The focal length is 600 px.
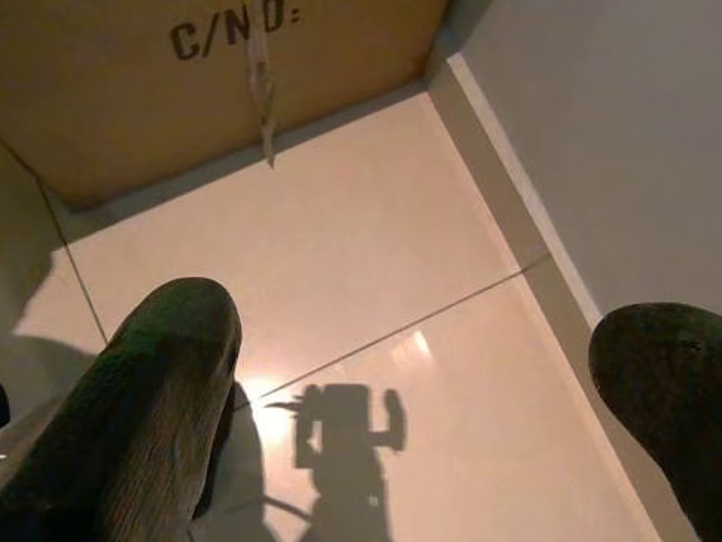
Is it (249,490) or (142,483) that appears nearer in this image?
(142,483)

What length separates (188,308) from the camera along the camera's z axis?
3.52 inches

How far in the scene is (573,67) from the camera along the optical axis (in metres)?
0.560

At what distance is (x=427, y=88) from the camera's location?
805 millimetres

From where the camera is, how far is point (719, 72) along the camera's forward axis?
17.04 inches

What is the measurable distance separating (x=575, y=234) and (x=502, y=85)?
0.186m

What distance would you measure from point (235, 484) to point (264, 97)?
16.90 inches

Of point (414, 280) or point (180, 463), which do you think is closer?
point (180, 463)

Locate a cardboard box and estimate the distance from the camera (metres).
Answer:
[125, 37], 0.487 metres

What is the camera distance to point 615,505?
71.9 centimetres

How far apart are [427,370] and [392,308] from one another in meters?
0.086

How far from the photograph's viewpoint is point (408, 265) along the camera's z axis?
0.762 metres

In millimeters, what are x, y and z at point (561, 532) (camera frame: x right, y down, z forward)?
(239, 312, 704)

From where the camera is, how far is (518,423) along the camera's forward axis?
0.730 m

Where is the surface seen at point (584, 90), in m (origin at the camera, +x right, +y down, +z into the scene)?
(0.207, -0.168, 0.559)

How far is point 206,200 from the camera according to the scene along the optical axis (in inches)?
29.38

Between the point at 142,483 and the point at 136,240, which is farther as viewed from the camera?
the point at 136,240

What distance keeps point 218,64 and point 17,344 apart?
38.8 cm
